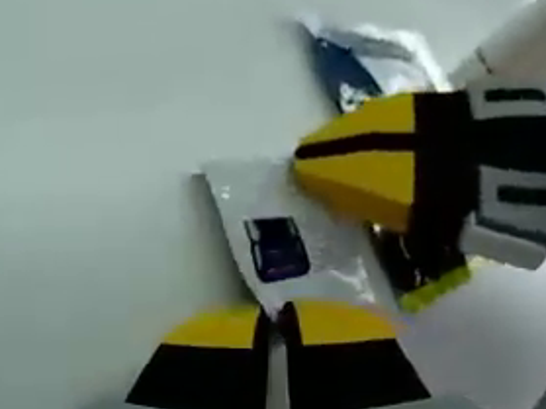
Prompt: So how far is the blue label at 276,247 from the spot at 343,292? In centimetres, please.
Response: 3.3 cm

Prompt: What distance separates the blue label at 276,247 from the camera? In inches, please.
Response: 5.7 in

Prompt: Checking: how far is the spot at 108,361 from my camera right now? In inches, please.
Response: 4.2 in

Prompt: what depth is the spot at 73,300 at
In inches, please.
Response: 4.2 in

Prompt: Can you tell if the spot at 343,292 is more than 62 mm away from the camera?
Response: Yes

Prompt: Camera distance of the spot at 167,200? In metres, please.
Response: 0.134 m

